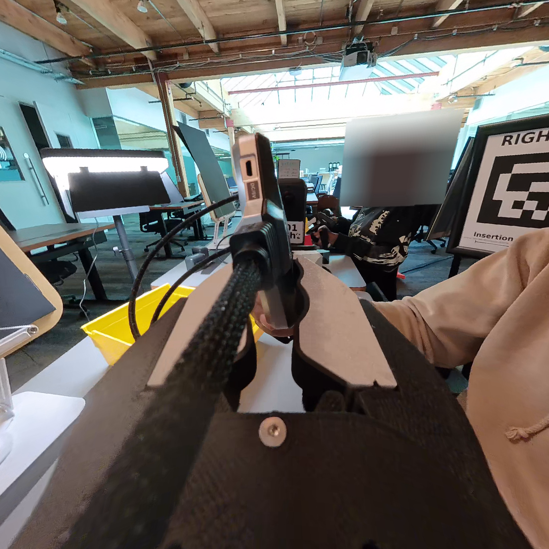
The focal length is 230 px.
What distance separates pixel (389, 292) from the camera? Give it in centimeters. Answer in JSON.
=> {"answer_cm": 114.7}
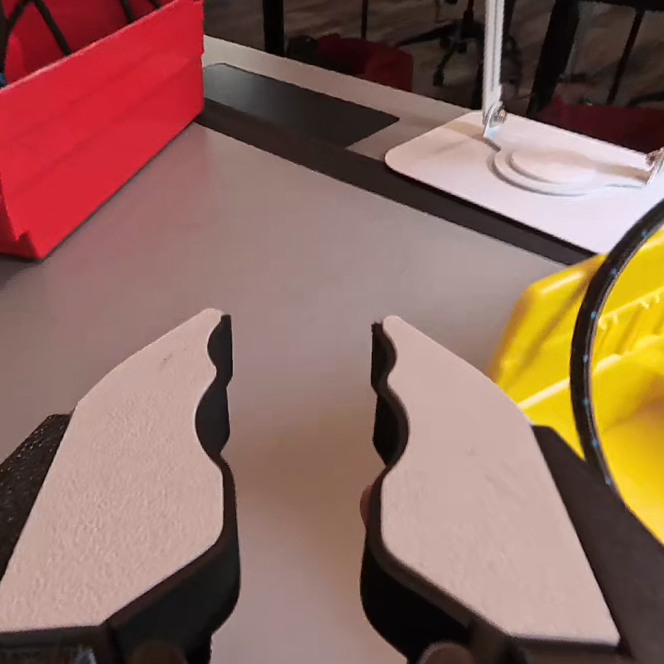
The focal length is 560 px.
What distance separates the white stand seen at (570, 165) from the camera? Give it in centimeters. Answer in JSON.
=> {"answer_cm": 44.9}
